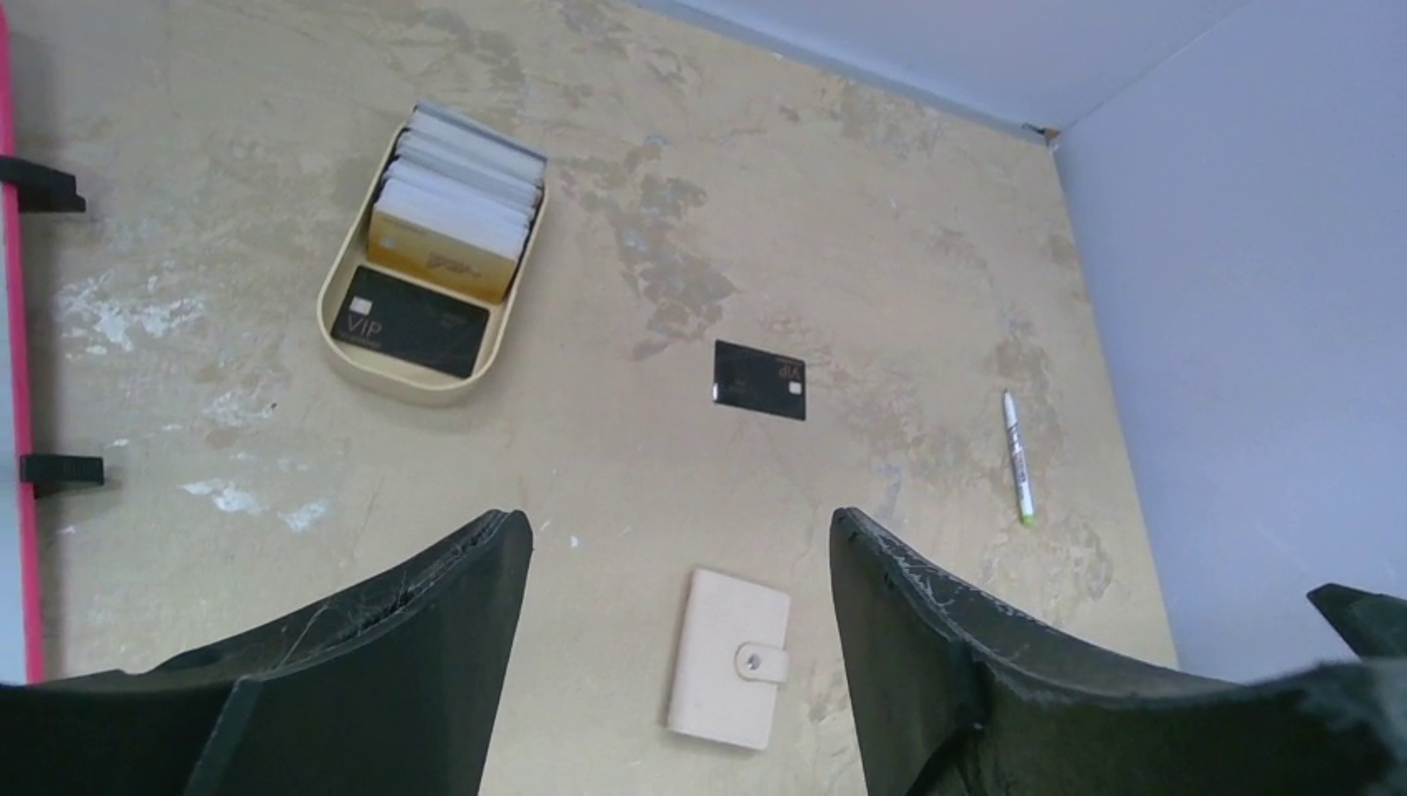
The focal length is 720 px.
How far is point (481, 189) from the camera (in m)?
0.443
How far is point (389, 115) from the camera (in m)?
0.492
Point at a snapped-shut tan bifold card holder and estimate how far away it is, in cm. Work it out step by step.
Position in the image: (730, 670)
Edge pixels: (716, 739), (748, 582)
Apparent size = sqrt((748 - 716)^2 + (739 - 582)^2) = 160 px
Real size ≈ 10.4 cm
Distance = focal length * real size / apparent size = 720 * 10.4 / 160 = 46.8 cm
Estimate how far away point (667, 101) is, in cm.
61.3
